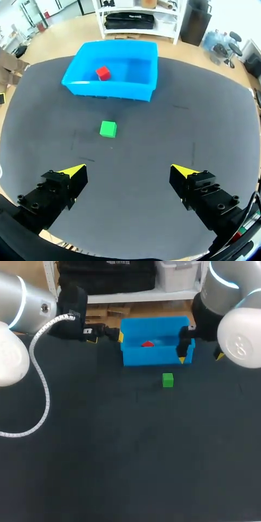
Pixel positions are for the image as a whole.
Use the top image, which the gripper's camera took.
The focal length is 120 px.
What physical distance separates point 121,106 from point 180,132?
16.0cm

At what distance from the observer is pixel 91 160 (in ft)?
0.843

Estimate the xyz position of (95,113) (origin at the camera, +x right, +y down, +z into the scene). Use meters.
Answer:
(-0.090, -0.043, 0.283)

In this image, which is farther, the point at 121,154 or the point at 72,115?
the point at 72,115

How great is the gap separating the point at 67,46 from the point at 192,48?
208.1 centimetres

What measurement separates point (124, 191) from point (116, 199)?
0.097ft

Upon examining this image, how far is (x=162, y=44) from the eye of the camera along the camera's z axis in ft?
4.102

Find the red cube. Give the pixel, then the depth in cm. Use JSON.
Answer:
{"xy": [102, 73], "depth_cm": 27.3}

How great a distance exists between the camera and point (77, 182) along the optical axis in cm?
7.6

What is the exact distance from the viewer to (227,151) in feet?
0.792

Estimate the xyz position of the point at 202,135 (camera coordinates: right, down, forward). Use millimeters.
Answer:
(187, 15, 257)

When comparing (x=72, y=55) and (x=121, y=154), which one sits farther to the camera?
(x=72, y=55)

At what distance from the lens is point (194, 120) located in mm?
268

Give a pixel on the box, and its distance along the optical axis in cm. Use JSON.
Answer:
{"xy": [111, 90], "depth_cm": 25.2}

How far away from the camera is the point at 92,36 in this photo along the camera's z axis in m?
1.410

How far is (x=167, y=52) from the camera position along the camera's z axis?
120.8 centimetres

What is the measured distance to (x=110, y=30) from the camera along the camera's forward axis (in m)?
1.193

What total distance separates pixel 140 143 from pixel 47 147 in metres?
0.262

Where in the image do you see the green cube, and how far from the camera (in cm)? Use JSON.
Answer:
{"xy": [108, 129], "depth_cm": 24.3}

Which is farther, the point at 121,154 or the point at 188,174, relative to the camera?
the point at 121,154
